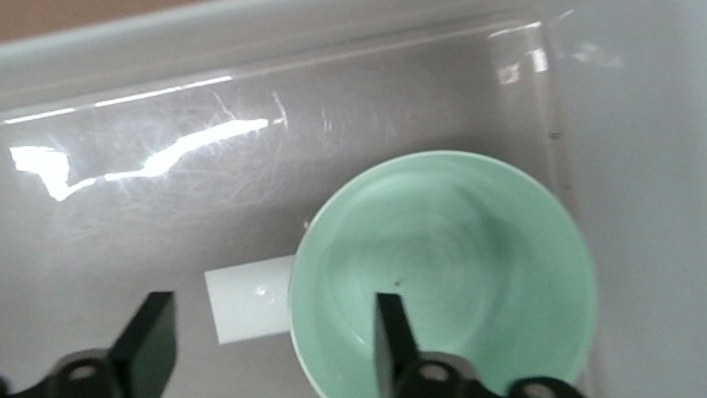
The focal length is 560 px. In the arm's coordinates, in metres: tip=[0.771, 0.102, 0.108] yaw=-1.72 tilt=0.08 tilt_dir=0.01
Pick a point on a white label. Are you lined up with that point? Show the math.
White label: pixel (250, 300)
Going straight down, the gripper lands at: (285, 282)
Gap right in the image ≈ -0.020 m
Gap up in the image ≈ -0.018 m
Image right, in the arm's axes = (cos(yaw), sin(yaw)) = (cos(-1.72), sin(-1.72)) = (-0.149, -0.989)
Image up, in the arm's axes = (-sin(yaw), cos(yaw)) = (0.989, -0.149)
Move = gap right * image right + gap up * image up = -0.020 * (-0.149, -0.989) + (-0.018) * (0.989, -0.149) = (-0.015, 0.022) m
Target = tip + move = (0.771, 0.102) + (-0.015, 0.022) = (0.756, 0.124) m
Distance to move = sqrt((-0.015)^2 + 0.022^2) = 0.027 m
Lined up (within 0.02 m)? 0.027 >= 0.02, so no
